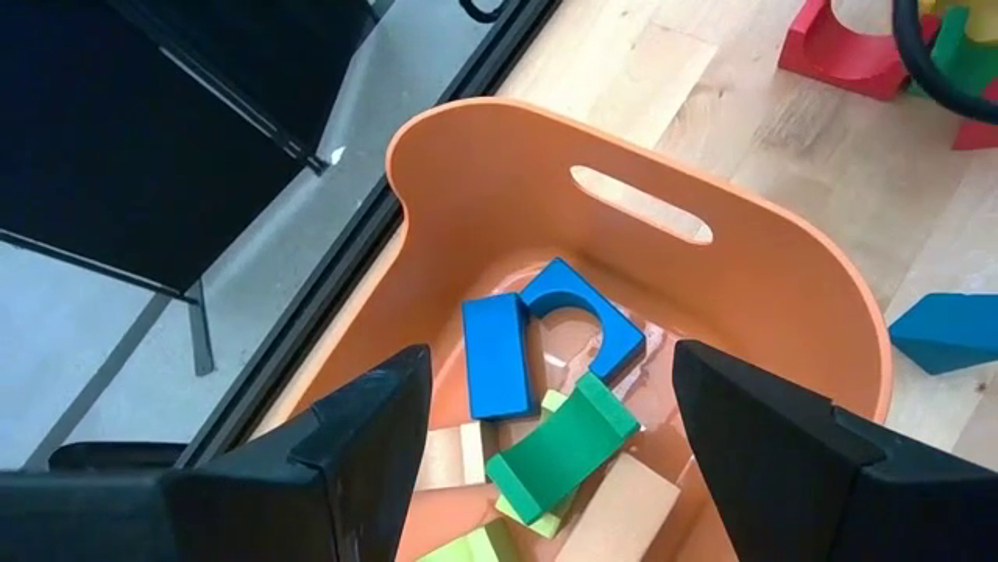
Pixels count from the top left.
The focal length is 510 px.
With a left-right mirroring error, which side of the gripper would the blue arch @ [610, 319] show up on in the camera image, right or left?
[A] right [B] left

B

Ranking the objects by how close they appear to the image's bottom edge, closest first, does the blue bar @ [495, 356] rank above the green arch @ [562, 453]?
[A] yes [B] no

B

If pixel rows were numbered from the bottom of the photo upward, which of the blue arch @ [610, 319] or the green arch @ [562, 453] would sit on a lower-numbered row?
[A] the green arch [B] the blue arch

A

